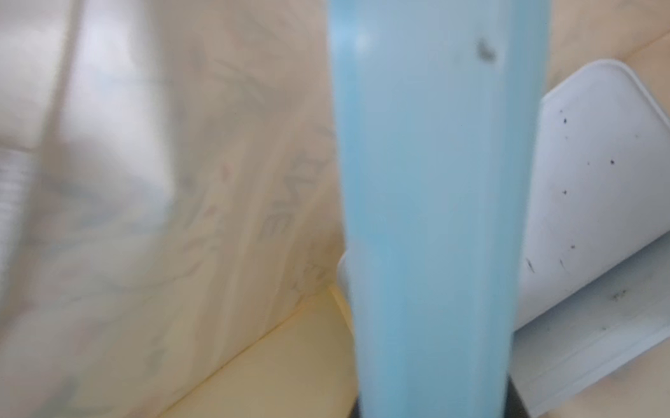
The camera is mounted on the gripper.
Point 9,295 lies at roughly 12.9 cm from the camera.
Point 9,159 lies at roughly 11.3 cm from the camera.
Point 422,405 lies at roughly 6.5 cm from the camera.
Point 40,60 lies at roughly 10.8 cm from the camera.
